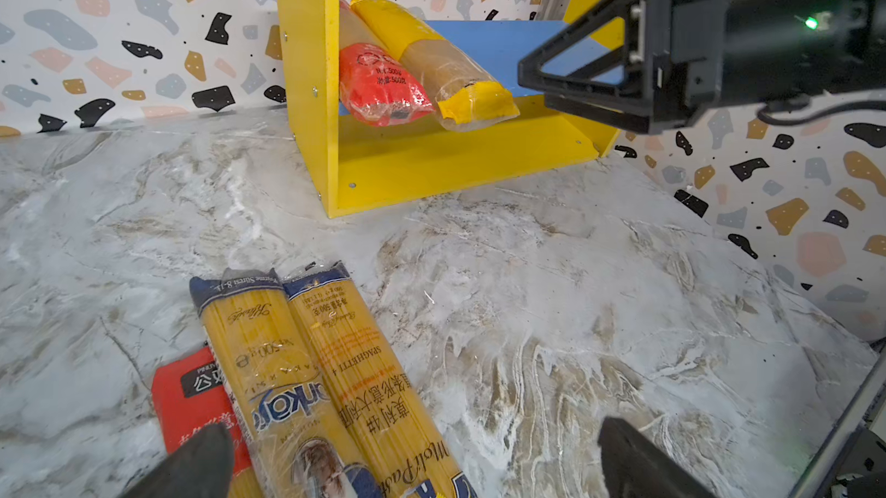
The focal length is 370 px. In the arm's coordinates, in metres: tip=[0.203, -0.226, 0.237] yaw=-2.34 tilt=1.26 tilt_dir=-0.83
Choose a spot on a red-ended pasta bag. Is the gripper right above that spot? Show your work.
Red-ended pasta bag: at (383, 95)
Going straight down, the gripper lands: below the image
Gap right in the image ≈ -0.018 m
Gap up in the image ≈ 0.276 m
Image right, in the arm's axes = (cos(yaw), sin(yaw)) = (cos(-2.34), sin(-2.34)) = (-0.696, -0.718)
Image up, in the arm's axes = (-sin(yaw), cos(yaw)) = (0.718, -0.696)
Move = gap right × image right + gap up × image up = -0.018 × (-0.696, -0.718) + 0.276 × (0.718, -0.696) = (0.211, -0.179) m
Goal = tip + move = (0.203, -0.226) + (0.211, -0.179) = (0.414, -0.405) m
Distance to move = √(0.211² + (-0.179)²) = 0.277 m
Lined up (within 0.02 m)? 0.277 ≥ 0.02, so no
